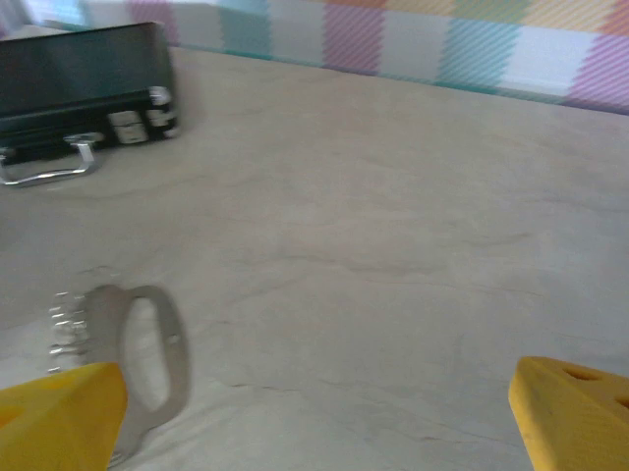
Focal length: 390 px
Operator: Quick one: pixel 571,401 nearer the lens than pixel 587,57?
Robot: Yes
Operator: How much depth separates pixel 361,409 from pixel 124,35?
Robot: Just about 23.8 cm.
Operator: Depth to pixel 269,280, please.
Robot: It's about 34.9 cm away.
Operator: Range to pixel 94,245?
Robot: Approximately 37.7 cm.
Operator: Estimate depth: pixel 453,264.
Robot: I'd say 35.5 cm.
